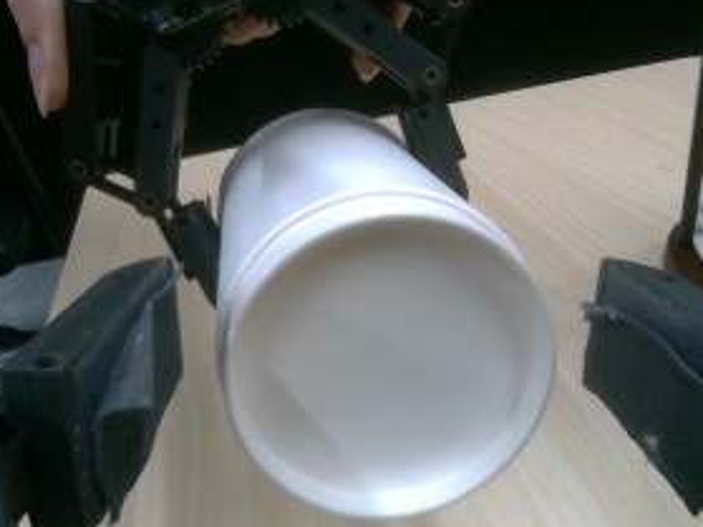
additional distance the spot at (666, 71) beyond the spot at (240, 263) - 418 mm.
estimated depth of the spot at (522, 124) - 437 mm.
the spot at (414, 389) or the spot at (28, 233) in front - The spot at (414, 389).
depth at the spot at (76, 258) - 353 mm.
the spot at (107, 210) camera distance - 404 mm.
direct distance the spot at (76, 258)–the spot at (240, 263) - 306 mm.
